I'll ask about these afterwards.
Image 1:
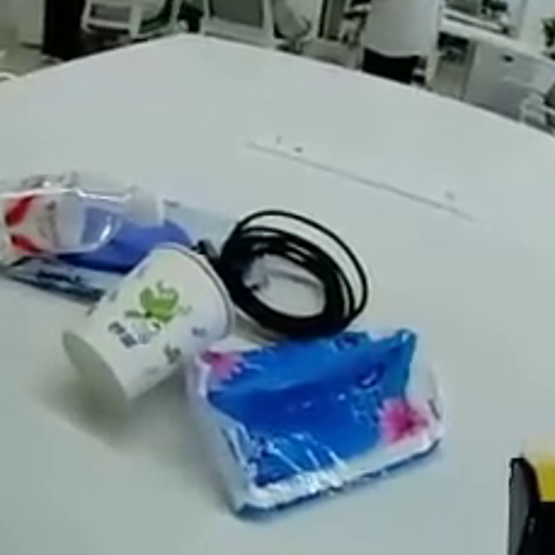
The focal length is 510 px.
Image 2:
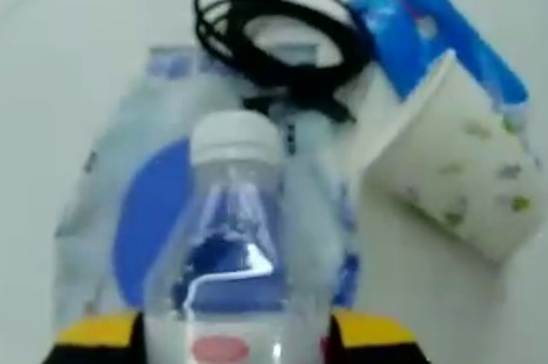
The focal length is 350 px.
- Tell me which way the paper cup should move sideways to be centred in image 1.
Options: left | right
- right
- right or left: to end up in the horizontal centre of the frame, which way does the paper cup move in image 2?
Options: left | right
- left
